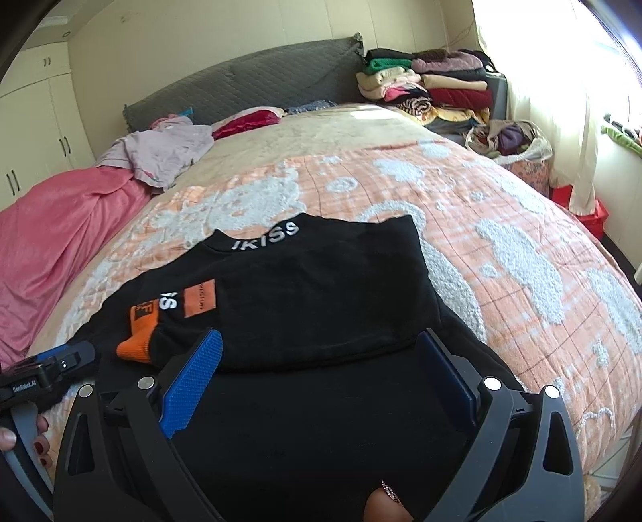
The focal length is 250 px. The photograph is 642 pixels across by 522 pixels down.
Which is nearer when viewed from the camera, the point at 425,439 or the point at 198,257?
the point at 425,439

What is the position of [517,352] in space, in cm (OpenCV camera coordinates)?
(17.0, 7.6, 15.0)

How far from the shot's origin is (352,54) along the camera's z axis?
142.4 centimetres

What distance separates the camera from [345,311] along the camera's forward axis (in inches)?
8.65

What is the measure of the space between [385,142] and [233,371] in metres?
0.696

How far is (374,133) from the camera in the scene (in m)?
0.743

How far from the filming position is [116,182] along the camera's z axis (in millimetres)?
573

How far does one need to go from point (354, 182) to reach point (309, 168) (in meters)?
0.156

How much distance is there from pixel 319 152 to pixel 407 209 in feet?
1.341

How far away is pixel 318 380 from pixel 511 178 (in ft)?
1.807

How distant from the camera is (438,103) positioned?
1.216m

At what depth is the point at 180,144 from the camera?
101.3 centimetres

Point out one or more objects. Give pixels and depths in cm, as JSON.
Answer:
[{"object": "grey headboard", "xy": [248, 85], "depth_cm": 151.9}]

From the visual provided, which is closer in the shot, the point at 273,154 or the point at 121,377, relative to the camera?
the point at 121,377

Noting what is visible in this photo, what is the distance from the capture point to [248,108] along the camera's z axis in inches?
63.60

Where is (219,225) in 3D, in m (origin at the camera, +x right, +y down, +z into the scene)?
(-0.175, -0.066, 0.406)

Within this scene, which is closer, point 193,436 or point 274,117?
point 193,436

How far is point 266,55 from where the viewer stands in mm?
1413
